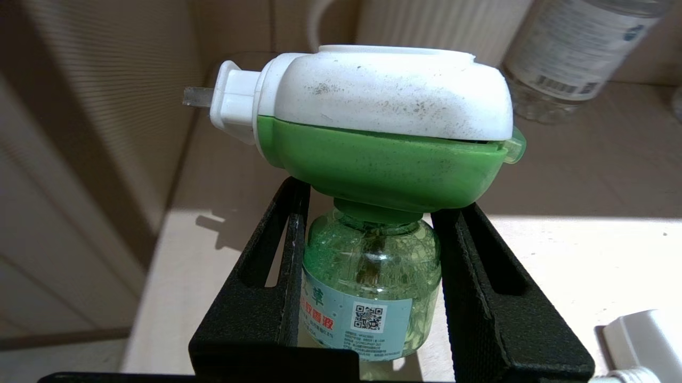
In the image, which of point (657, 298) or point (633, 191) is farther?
point (633, 191)

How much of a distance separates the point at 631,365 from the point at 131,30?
23.9cm

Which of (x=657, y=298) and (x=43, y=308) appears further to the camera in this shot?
(x=43, y=308)

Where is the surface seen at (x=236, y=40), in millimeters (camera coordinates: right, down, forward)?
(-79, -117, 258)

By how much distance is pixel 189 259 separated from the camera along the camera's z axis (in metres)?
0.158

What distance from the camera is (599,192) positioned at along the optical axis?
21.9cm

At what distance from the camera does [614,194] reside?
0.219m

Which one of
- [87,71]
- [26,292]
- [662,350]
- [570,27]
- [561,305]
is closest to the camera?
[87,71]

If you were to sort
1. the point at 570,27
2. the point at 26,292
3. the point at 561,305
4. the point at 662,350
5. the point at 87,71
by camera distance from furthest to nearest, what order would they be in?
the point at 26,292 → the point at 570,27 → the point at 561,305 → the point at 662,350 → the point at 87,71

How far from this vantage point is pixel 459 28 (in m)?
0.173

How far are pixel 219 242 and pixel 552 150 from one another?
225 millimetres

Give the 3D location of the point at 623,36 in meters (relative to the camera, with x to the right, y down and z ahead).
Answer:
(0.163, -0.093, 0.199)

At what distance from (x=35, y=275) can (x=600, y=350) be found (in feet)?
2.404

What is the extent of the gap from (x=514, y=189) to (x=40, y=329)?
0.970 metres

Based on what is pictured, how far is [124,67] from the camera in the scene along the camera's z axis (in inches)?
4.96

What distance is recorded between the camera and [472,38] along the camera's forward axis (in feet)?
0.585

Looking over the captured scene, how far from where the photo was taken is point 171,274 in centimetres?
15.3

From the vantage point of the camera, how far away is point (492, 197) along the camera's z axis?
0.676 ft

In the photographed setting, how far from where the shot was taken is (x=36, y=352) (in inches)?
32.89

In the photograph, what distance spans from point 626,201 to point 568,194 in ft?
0.127

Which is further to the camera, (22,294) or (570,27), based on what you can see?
(22,294)

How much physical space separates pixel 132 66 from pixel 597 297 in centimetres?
23.4

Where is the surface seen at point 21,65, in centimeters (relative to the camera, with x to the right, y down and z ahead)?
(-8.6, -3.5, 9.3)
